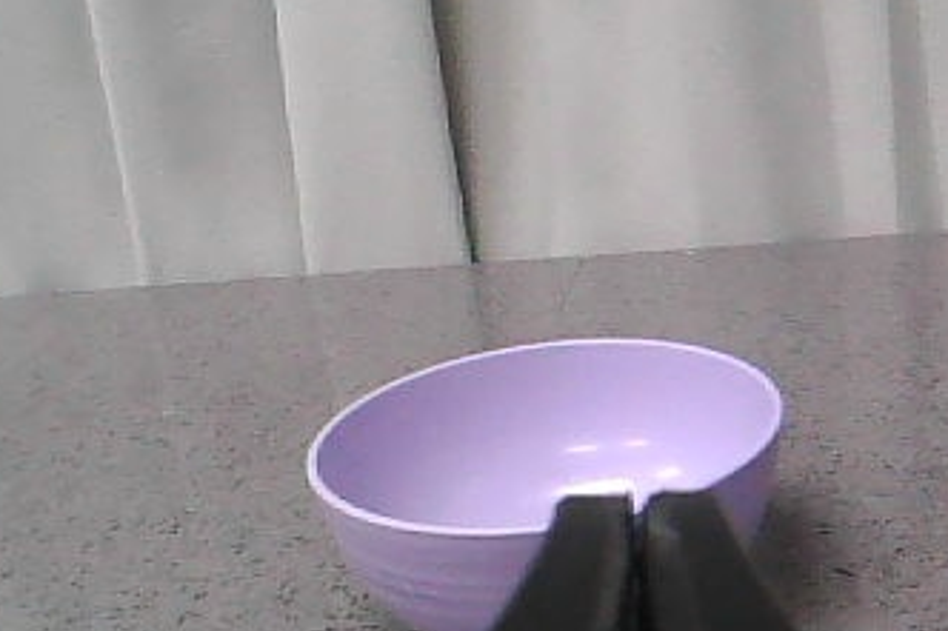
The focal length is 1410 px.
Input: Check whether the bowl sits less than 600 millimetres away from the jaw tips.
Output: yes
